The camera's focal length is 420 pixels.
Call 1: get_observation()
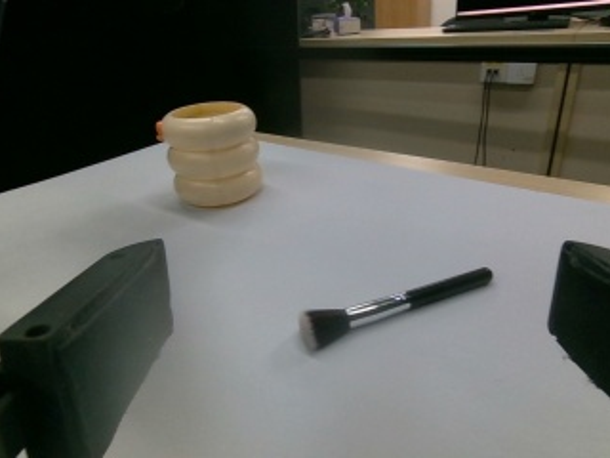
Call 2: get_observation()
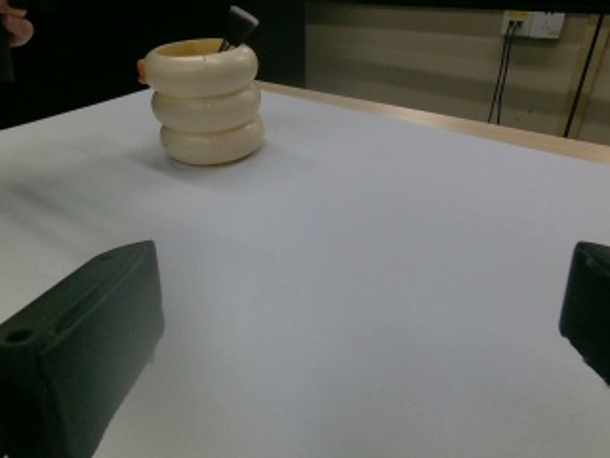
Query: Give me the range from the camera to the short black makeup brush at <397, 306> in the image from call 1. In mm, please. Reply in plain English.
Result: From where the picture was taken, the short black makeup brush at <397, 306> in the image from call 1 is about 278 millimetres away.
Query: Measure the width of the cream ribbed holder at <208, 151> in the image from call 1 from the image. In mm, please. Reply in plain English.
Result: The cream ribbed holder at <208, 151> in the image from call 1 is roughly 96 millimetres across.
